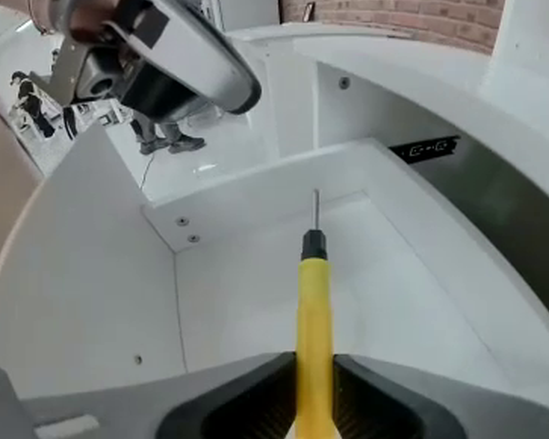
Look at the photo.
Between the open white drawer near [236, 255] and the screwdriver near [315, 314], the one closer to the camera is the screwdriver.
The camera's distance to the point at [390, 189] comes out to 26 cm.
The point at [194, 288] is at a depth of 26 cm.
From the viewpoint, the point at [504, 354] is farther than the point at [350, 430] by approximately 5 cm.
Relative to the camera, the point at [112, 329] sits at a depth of 14 cm.
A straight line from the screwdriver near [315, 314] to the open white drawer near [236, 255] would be 19 cm long.
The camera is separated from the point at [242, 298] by 24 cm.
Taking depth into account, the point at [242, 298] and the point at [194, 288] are 6 cm apart.
